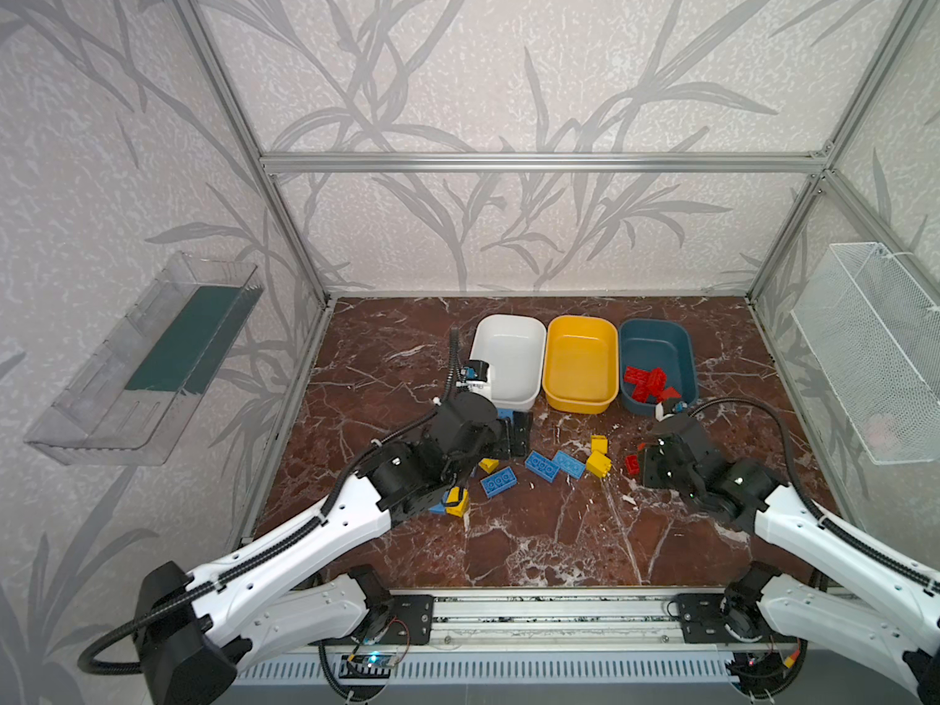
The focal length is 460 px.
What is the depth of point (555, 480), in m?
0.899
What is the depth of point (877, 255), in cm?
81.5
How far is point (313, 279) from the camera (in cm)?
118.9
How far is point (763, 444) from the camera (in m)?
0.958
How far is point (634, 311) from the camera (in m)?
1.196
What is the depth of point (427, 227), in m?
1.115
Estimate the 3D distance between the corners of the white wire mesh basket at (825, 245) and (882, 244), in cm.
10.1
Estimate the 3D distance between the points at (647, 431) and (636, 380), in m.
0.114
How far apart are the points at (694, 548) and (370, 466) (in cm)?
62.4
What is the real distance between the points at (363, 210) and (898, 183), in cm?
107.6
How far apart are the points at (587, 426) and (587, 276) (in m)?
0.437
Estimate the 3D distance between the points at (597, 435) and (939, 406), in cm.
54.6
